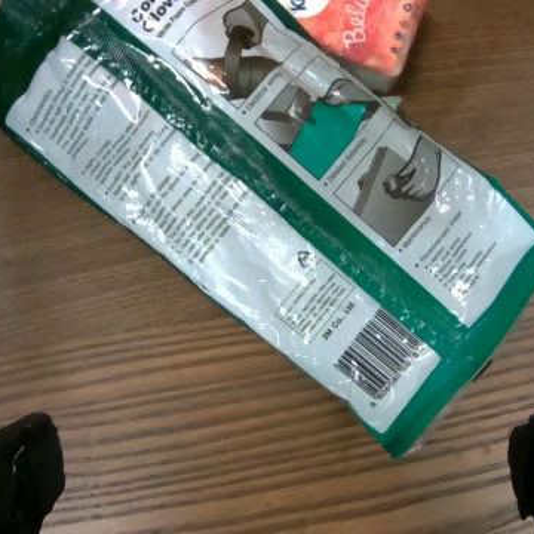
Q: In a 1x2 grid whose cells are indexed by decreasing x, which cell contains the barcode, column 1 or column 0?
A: Column 0
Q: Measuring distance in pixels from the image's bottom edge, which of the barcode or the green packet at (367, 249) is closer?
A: The barcode
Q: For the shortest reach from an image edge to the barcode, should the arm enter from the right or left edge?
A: Right
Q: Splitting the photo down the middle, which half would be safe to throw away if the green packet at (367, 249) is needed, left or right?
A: Left
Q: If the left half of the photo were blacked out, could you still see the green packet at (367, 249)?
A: Yes
